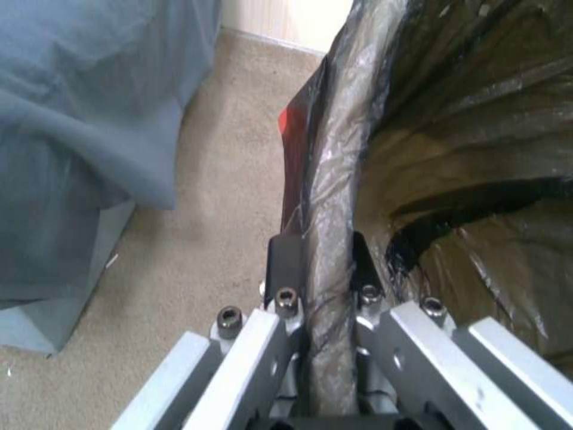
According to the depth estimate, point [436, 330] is 3.1 inches from the camera.
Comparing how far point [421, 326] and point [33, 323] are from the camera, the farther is point [33, 323].
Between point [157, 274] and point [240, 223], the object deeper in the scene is point [240, 223].
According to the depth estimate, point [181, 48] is 15.9 inches from the camera.
